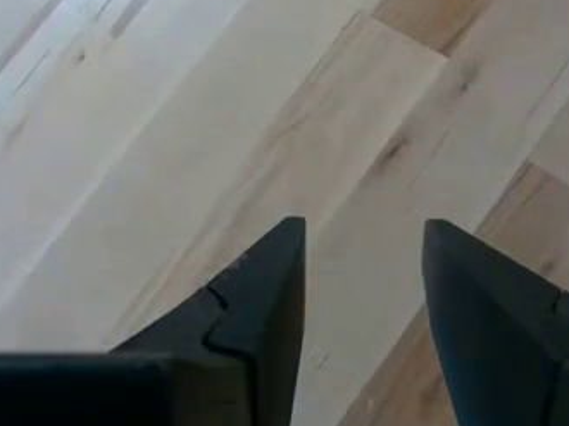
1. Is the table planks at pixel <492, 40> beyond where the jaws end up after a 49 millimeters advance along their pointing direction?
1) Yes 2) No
1)
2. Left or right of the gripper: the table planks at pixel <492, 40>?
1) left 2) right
2)
